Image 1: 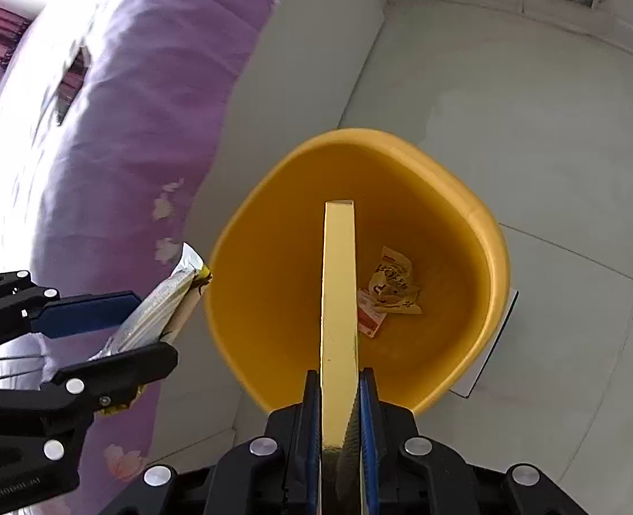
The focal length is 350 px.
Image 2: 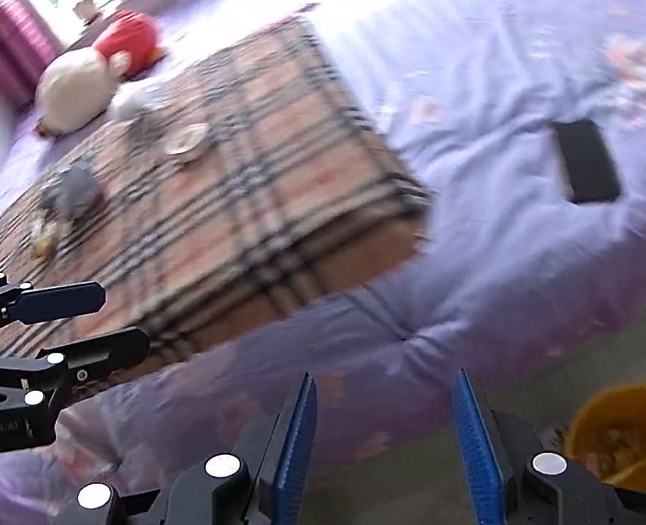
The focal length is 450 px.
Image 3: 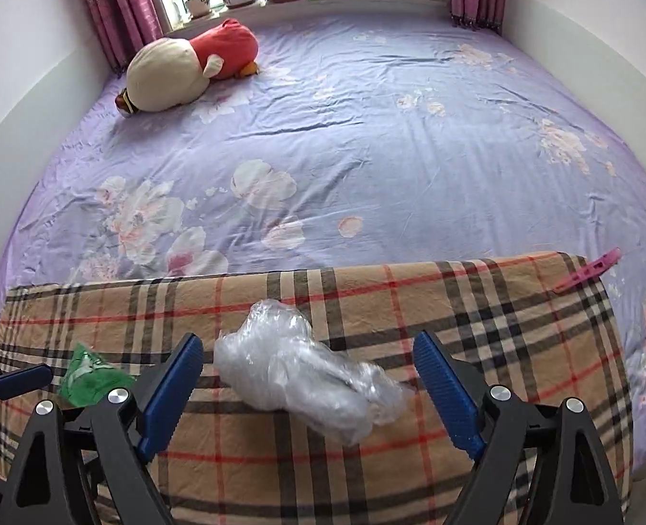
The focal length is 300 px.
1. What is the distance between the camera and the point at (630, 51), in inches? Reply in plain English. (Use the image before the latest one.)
Somewhere near 22.7 inches.
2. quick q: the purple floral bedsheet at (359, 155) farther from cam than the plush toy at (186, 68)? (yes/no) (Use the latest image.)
No
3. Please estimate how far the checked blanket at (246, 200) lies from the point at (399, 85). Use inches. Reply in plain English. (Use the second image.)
approx 21.9 inches
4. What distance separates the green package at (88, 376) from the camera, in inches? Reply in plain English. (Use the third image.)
Approximately 5.3 inches.
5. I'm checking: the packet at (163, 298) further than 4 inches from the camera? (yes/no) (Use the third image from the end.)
Yes
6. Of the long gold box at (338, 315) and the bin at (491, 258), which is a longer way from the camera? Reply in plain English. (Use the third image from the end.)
Probably the bin.
